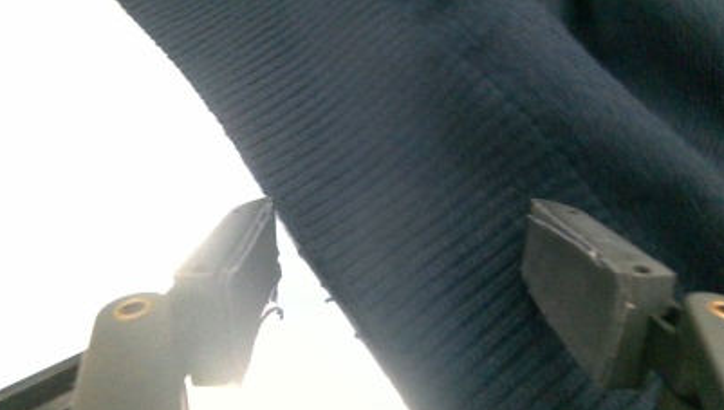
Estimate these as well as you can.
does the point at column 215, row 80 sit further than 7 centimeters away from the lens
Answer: yes
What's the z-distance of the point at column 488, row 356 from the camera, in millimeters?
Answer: roughly 107 millimeters
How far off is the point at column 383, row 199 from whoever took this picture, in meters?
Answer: roughly 0.130 meters
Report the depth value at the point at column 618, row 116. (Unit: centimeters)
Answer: roughly 13.6 centimeters
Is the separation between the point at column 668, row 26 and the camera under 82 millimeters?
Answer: no
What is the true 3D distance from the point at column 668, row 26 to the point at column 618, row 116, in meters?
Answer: roughly 0.067 meters
